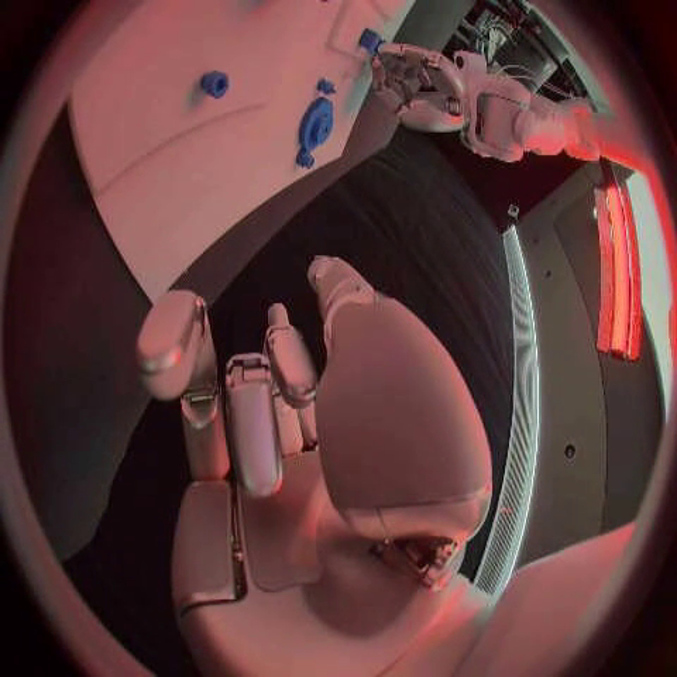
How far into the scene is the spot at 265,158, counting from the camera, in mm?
~161 mm.
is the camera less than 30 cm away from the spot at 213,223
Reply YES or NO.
YES.
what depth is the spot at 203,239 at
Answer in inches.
~6.0 in.
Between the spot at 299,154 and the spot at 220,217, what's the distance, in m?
~0.123 m.
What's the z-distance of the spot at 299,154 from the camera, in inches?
~7.9 in.
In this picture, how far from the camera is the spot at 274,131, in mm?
~143 mm.
